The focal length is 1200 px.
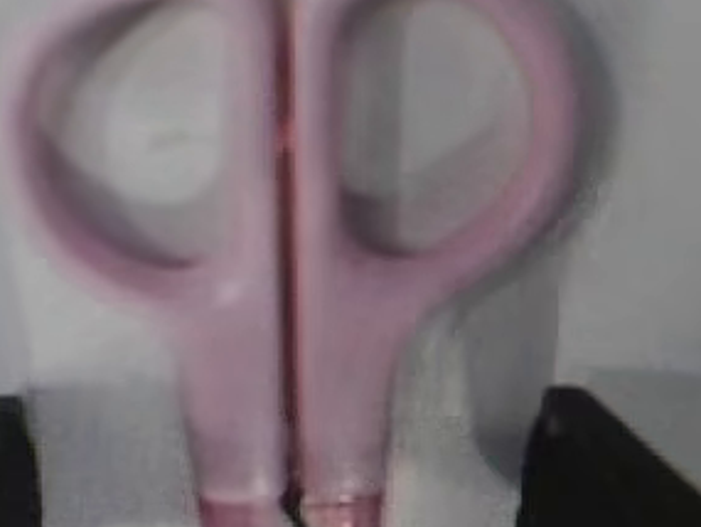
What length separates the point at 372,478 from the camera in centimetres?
12.4

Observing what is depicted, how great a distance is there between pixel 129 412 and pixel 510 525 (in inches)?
1.62

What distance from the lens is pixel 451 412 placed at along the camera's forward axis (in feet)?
0.406

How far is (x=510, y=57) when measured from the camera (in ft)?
0.365

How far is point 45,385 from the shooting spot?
119mm

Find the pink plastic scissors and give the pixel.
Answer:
(291, 245)

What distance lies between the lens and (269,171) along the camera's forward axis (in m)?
0.112

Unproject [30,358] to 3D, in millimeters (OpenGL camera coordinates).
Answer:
(-31, -9, -118)

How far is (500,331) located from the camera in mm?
121

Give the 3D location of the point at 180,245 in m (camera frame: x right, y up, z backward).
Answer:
(-0.016, 0.002, -0.114)

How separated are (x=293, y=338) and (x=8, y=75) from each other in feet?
0.121

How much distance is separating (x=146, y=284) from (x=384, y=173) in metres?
0.025

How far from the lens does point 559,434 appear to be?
0.109 m

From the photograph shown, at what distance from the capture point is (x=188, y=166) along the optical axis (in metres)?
0.112

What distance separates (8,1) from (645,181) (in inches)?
2.43
